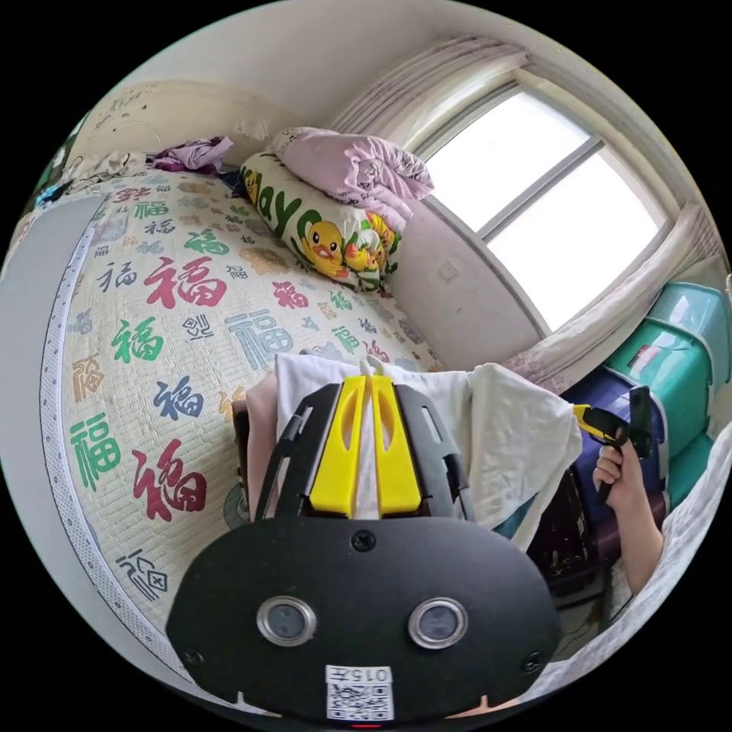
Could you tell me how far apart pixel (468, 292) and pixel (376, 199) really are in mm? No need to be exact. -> 653 mm
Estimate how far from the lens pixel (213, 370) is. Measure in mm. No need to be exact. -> 346 mm
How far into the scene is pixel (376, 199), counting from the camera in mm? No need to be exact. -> 651 mm
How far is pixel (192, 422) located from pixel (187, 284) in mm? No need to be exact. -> 353 mm
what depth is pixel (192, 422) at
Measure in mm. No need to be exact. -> 273 mm
